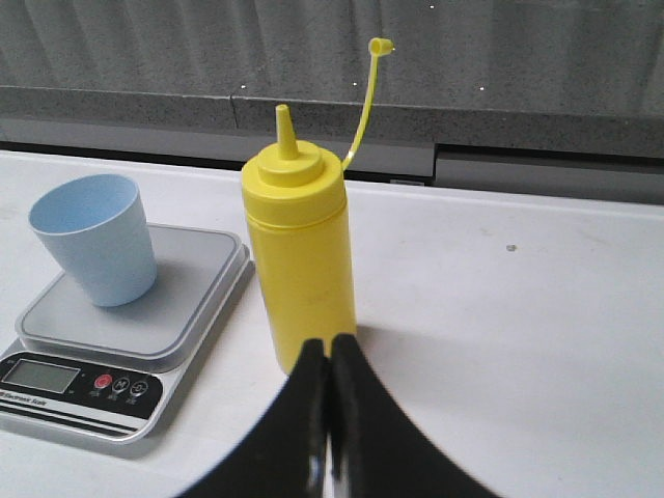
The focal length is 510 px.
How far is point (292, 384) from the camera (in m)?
0.091
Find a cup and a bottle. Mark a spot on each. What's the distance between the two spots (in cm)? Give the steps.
Cup: pixel (111, 249), depth ≈ 36.0 cm
Bottle: pixel (294, 189), depth ≈ 28.3 cm
Difference across the image ≈ 13.8 cm
Depth difference = 36.0 - 28.3 = 7.7 cm
Distance = sqrt(difference across the image^2 + depth difference^2) = sqrt(13.8^2 + 7.7^2) = 15.8 cm
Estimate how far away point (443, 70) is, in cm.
57.6
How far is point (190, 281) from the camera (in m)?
0.415
